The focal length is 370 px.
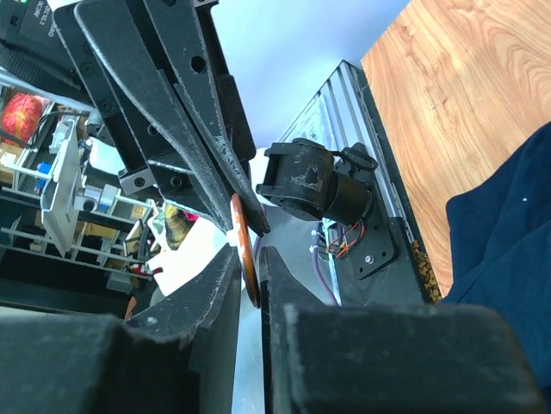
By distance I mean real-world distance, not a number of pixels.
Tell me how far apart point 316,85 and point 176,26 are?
1.921 feet

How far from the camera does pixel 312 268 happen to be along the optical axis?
566mm

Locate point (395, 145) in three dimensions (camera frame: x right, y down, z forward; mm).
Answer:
(158, -81, 489)

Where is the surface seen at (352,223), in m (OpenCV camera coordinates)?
(0.102, 0.022, 0.491)

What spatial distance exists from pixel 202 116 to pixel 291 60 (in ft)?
1.840

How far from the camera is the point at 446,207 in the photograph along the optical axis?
1.219 feet

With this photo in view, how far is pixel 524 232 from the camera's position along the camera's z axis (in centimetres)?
28.5

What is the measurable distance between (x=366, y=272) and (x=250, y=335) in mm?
309

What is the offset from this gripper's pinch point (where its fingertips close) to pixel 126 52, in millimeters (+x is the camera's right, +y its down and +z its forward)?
(-55, -84, 8)

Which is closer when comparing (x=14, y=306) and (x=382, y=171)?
(x=382, y=171)

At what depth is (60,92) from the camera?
25.1 cm

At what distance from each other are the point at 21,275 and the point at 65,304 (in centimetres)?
87.7

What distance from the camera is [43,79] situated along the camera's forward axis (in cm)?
23.7

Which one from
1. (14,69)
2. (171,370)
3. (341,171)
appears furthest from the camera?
(341,171)

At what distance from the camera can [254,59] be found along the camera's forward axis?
0.658 meters

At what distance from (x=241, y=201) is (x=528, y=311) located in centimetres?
19.4

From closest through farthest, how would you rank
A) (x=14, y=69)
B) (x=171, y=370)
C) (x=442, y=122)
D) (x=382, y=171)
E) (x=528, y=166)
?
(x=171, y=370) → (x=14, y=69) → (x=528, y=166) → (x=442, y=122) → (x=382, y=171)

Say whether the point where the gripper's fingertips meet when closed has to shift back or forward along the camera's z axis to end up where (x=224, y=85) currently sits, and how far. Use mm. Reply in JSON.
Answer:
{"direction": "forward", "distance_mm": 40}

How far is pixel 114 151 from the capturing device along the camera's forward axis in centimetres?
43.9

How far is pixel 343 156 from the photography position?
1.711 feet

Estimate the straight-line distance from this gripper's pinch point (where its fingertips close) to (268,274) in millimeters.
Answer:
44

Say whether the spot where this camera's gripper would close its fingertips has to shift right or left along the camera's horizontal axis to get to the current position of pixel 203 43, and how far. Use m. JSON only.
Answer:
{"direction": "left", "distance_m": 0.023}

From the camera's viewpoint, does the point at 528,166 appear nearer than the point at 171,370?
No

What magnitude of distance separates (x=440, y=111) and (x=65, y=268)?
4.700 m

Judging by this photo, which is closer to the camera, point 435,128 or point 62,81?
point 62,81

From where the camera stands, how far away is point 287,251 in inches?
25.47

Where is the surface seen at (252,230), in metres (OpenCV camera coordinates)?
(-0.009, 0.010, 0.149)
